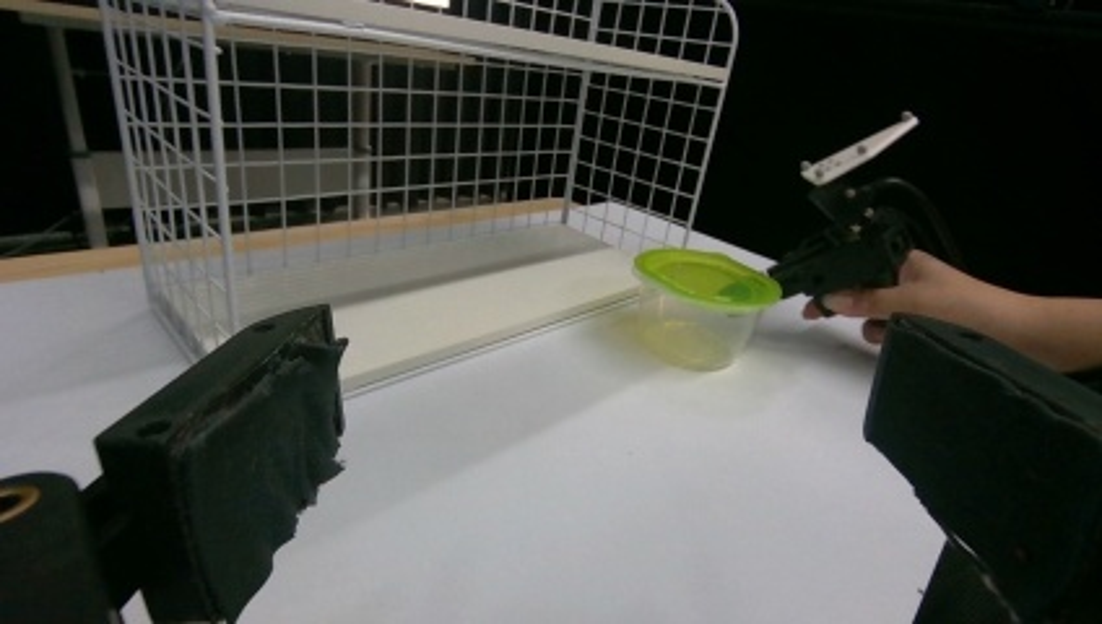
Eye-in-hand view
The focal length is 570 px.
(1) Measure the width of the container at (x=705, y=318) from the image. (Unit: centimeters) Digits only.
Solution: 8.3
